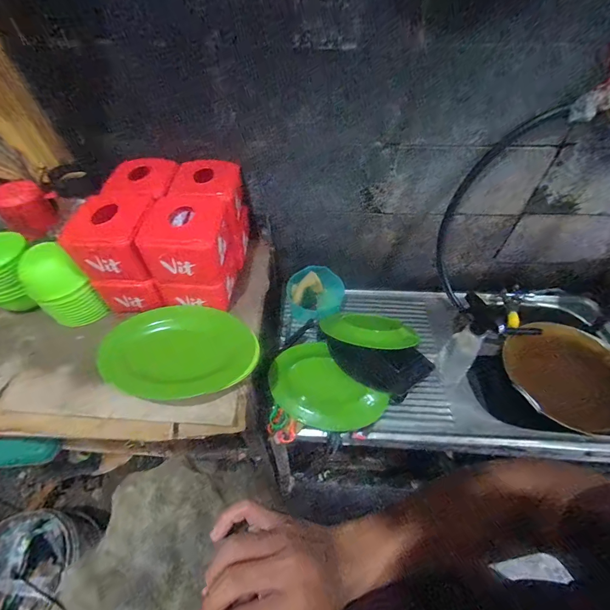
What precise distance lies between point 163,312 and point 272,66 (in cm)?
47.0

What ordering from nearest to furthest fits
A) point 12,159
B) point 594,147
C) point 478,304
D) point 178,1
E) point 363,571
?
point 363,571 → point 178,1 → point 594,147 → point 12,159 → point 478,304

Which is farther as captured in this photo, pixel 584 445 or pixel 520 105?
pixel 584 445

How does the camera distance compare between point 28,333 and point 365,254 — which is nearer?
point 28,333

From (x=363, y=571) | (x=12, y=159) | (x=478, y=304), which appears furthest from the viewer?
(x=478, y=304)

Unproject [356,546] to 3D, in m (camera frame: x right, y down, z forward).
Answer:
(0.053, 0.248, 0.334)

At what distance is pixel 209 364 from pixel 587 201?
80.8 centimetres

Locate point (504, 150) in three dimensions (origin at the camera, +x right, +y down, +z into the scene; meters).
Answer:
(0.374, -0.289, 0.608)

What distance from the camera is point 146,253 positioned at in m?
0.500

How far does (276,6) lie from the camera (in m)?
0.516

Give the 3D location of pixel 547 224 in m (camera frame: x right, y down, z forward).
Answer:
(0.538, -0.179, 0.720)

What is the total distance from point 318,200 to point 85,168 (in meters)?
0.476

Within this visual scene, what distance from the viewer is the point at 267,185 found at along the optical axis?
69.4 cm

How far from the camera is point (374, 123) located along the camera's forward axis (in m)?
0.598

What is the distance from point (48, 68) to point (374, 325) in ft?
2.689

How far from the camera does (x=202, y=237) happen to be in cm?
51.2

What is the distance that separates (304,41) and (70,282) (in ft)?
1.858

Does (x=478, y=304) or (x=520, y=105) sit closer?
(x=520, y=105)

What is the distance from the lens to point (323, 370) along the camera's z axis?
717 millimetres

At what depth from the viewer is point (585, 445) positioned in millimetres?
669

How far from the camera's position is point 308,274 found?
83.3 cm

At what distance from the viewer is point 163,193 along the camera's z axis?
56.5 centimetres

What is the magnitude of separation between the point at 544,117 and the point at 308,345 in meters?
0.603
